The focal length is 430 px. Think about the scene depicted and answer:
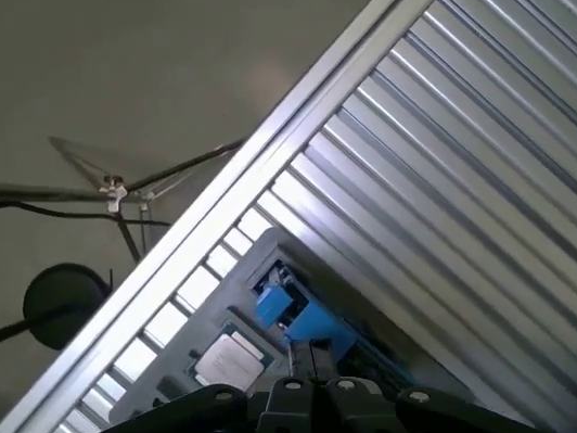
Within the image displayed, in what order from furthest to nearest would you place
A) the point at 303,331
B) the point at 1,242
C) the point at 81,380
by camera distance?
1. the point at 1,242
2. the point at 81,380
3. the point at 303,331

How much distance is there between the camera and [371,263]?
34.7cm

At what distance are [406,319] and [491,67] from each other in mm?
214

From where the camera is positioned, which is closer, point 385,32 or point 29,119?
point 385,32

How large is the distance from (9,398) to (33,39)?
3.213ft

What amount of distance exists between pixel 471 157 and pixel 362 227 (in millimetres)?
104

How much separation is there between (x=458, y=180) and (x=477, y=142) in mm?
34

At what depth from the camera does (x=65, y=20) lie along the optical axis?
45.40 inches

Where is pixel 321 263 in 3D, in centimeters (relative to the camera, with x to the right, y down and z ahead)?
(2.6, 3.7, 34.2)

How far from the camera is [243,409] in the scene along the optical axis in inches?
4.34

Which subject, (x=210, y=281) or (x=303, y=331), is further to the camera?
(x=210, y=281)

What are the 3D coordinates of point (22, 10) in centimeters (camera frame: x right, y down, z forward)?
(-73.0, -56.5, 115.3)

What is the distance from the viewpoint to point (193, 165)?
1108 millimetres

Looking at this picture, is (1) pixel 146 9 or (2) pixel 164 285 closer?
(2) pixel 164 285

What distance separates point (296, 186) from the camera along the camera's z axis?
13.66 inches

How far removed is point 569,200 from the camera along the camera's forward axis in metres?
0.352

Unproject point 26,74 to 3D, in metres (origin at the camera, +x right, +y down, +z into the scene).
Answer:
(-0.714, -0.387, 1.145)

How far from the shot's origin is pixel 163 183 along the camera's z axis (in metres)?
1.113

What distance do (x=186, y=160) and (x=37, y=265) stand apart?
0.490 m

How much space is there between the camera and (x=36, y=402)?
13.23 inches

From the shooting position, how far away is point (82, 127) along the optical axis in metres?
1.137

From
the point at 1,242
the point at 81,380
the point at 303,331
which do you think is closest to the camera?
the point at 303,331

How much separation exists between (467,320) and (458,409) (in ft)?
0.865
